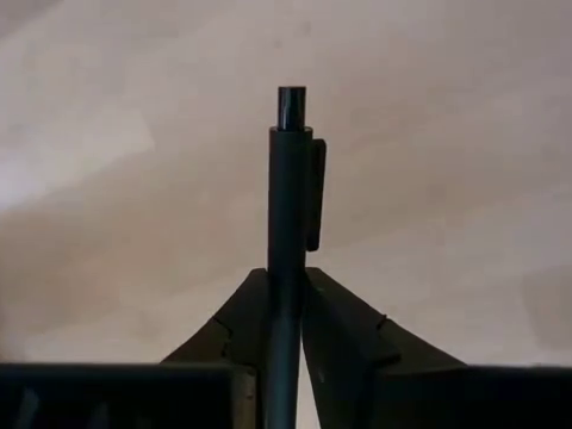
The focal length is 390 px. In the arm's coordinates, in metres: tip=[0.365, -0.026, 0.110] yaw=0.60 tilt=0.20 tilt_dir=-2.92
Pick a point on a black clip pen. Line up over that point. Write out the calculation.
Black clip pen: at (288, 190)
Going straight down, the gripper lands at: (296, 197)
Offset right in the image ≈ 0.004 m
Offset up in the image ≈ 0.030 m
Image right, in the arm's axes = (cos(yaw), sin(yaw)) = (cos(0.60), sin(0.60)) = (0.825, 0.565)
Image up, in the arm's axes = (-sin(yaw), cos(yaw)) = (-0.565, 0.825)
Move = offset right × image right + offset up × image up = 0.004 × (0.825, 0.565) + 0.030 × (-0.565, 0.825) = (-0.014, 0.027) m
Target = tip + move = (0.365, -0.026) + (-0.014, 0.027) = (0.351, 0.001) m
Distance to move = √((-0.014)² + 0.027²) = 0.030 m
Lined up before the move (within 0.02 m)? 0.030 ≥ 0.02, so no
